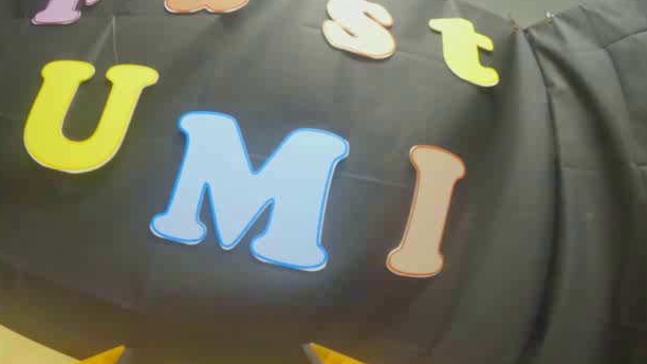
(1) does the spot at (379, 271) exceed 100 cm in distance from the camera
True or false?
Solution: false
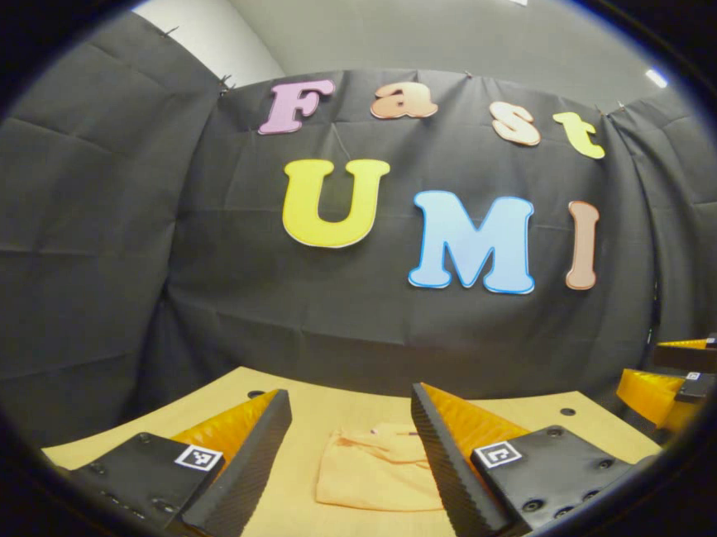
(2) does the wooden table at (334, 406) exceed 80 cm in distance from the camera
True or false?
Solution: false
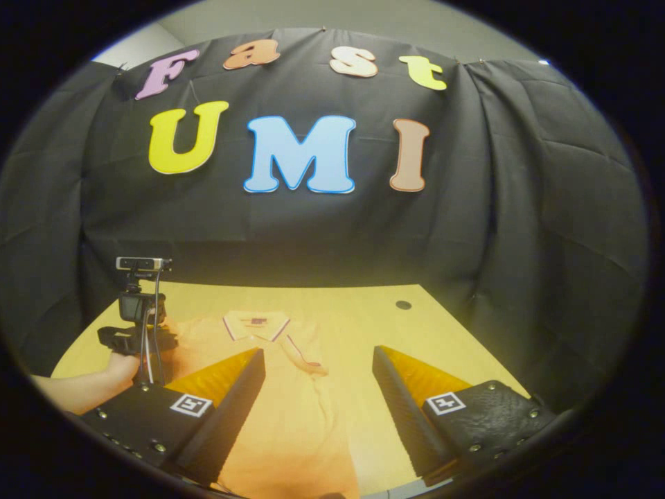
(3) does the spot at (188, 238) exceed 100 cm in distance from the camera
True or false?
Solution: false
